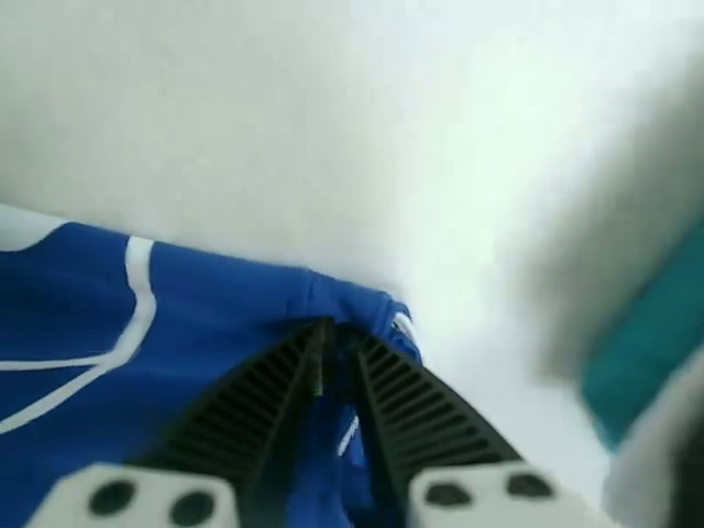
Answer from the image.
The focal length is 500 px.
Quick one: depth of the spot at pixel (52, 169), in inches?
It's 4.6 inches away.
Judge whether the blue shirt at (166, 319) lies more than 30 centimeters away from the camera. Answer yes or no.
no
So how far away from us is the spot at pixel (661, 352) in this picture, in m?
Looks like 0.112 meters.
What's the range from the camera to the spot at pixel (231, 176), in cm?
Somewhere near 11.7 centimeters.
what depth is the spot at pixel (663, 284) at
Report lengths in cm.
The camera is 11.9 centimeters from the spot at pixel (663, 284).
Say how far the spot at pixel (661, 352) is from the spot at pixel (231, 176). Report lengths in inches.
The distance is about 4.2 inches.
